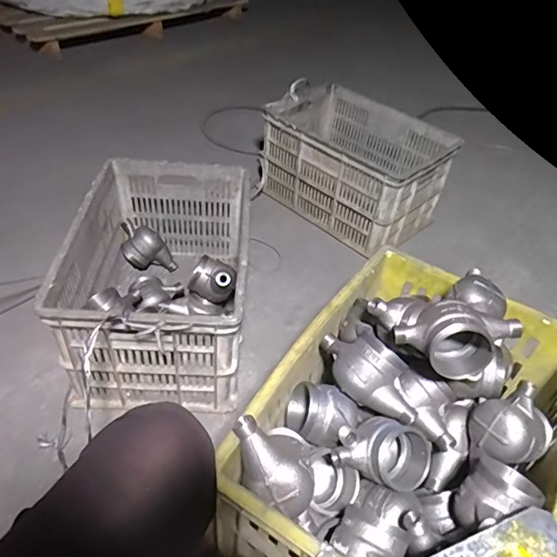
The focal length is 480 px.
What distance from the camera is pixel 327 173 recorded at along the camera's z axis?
48.66 inches

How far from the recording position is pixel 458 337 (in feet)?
2.100

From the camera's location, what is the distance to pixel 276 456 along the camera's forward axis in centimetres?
54.3

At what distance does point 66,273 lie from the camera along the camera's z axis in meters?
0.829

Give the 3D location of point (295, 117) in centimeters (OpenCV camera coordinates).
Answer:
(4.9, -46.0, 137.0)

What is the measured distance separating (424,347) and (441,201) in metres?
0.960

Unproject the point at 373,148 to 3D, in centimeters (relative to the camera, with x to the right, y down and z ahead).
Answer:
(28.5, -39.0, 143.9)

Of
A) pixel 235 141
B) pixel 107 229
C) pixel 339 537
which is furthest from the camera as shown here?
pixel 235 141

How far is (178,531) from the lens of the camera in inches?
15.51

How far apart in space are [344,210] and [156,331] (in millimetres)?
685

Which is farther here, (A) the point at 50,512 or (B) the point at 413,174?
(B) the point at 413,174

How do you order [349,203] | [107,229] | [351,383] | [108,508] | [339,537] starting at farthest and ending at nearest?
1. [349,203]
2. [107,229]
3. [351,383]
4. [339,537]
5. [108,508]

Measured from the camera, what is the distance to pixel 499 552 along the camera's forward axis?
0.483m

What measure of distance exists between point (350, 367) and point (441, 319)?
0.135 metres

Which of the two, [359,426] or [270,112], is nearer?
[359,426]

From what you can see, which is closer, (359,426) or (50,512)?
(50,512)

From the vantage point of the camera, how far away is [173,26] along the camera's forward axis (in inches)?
83.86

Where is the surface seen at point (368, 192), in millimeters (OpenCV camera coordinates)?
(221, -211, 1177)

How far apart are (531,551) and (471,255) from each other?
3.233 ft

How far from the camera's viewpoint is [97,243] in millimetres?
965

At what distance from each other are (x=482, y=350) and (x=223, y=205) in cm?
69.9

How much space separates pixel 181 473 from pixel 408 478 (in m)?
0.353

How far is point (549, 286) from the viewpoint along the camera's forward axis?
4.186 ft
